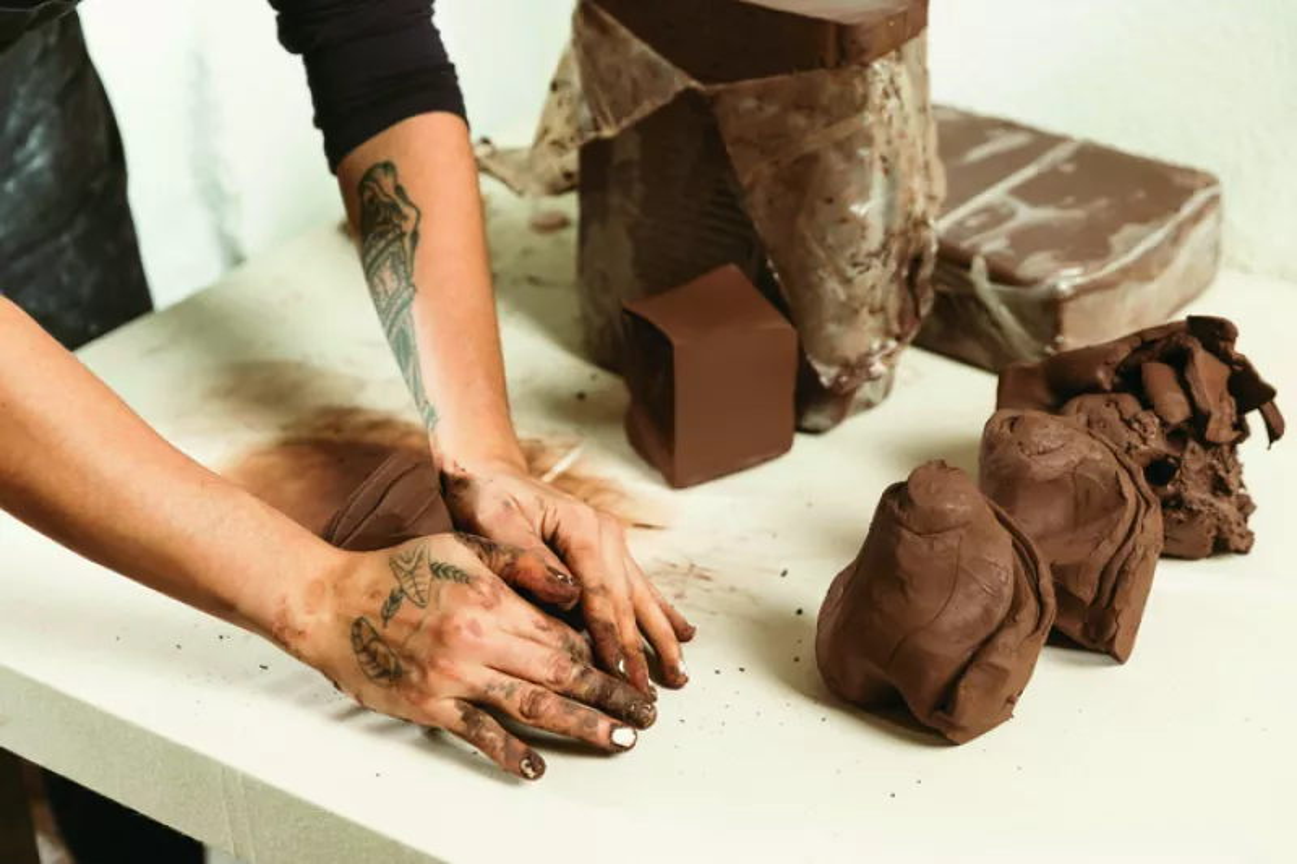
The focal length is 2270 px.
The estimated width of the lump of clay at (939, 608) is 0.11 m.
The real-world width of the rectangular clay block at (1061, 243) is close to 0.18 m.
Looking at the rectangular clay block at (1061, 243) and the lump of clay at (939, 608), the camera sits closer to the lump of clay.
